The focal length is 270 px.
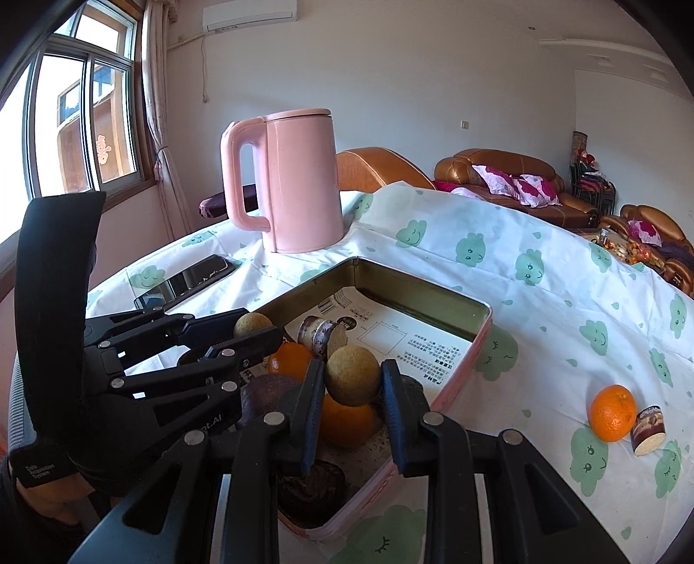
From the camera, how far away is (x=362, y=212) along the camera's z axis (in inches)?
17.73

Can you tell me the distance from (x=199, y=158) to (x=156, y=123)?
1.837 feet

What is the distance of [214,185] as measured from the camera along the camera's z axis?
195.0 centimetres

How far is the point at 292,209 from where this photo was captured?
1.190 ft

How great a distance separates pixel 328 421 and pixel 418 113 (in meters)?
2.770

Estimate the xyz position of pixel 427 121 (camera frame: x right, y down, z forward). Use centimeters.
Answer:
(75.8, -175.4, 212.6)

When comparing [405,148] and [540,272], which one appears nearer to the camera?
[540,272]

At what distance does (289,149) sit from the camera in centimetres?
31.5

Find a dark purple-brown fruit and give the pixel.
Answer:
[264, 393]

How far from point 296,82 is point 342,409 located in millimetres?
2487

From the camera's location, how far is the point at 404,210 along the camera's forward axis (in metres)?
0.414

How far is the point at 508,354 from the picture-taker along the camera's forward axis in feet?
0.657

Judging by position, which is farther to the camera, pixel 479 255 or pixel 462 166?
pixel 462 166

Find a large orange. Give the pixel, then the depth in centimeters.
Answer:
(347, 419), 13.9 centimeters

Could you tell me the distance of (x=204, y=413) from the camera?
84mm

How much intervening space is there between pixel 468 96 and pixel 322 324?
3124mm

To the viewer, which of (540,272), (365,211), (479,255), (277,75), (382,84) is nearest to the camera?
(540,272)

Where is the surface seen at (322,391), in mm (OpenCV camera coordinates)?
(-12, 39, 108)

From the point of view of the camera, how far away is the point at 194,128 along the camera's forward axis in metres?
1.623
